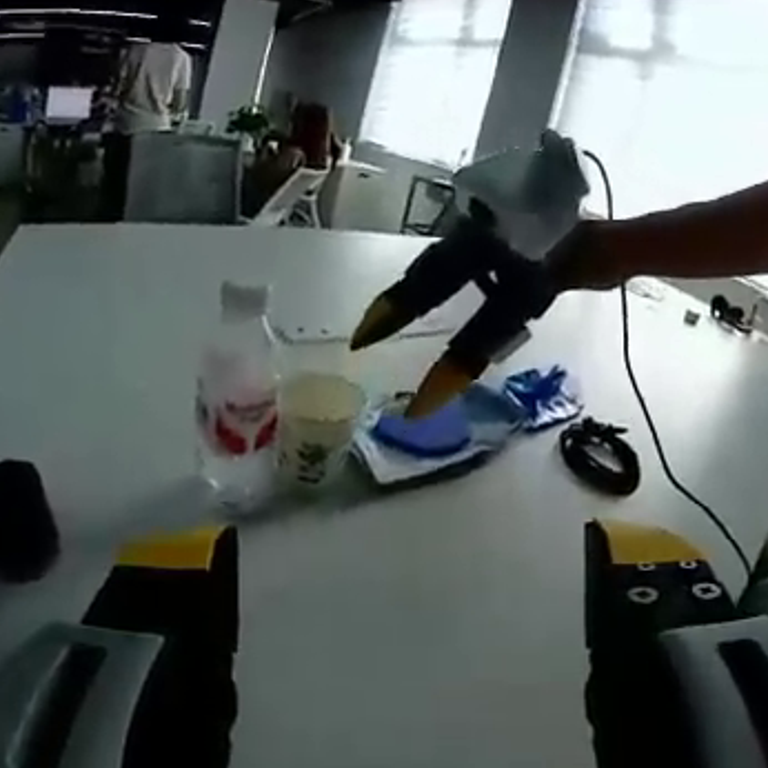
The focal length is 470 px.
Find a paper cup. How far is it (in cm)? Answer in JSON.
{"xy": [322, 405], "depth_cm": 34.7}
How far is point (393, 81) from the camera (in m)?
4.144
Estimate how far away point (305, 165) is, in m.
2.121
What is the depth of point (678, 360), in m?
0.928
